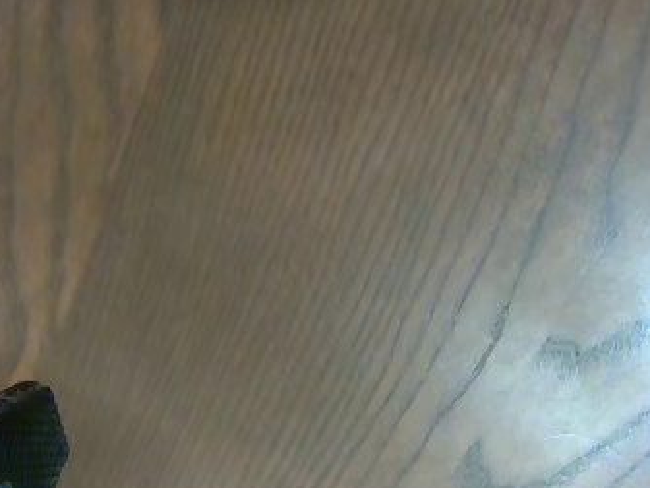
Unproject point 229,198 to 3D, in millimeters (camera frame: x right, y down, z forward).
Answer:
(-37, -18, 249)

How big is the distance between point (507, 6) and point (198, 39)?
0.11 m

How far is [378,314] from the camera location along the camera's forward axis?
0.826 feet

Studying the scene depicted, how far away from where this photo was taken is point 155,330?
0.28 m

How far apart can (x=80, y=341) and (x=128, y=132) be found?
0.10m

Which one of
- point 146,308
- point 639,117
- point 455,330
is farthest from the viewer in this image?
point 146,308

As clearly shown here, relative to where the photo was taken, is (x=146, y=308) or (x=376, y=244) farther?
(x=146, y=308)

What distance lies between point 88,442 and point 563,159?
0.824ft

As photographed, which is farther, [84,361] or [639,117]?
[84,361]

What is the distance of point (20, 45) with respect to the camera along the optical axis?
248mm

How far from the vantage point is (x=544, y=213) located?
0.22 metres

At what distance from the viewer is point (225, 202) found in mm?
250

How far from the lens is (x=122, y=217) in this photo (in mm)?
264

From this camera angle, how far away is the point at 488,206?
227 millimetres

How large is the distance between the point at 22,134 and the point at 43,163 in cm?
1.4

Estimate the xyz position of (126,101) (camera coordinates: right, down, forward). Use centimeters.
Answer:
(-7.7, -5.6, 24.6)

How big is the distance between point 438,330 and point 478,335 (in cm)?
1.6

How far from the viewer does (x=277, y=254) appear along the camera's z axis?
25.3 cm

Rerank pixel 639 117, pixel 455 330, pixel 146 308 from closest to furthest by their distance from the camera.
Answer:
pixel 639 117 → pixel 455 330 → pixel 146 308

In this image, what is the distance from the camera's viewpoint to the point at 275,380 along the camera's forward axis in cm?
27.3

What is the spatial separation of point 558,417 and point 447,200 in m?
0.10

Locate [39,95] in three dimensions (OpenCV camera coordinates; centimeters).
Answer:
(-11.4, -6.0, 25.4)
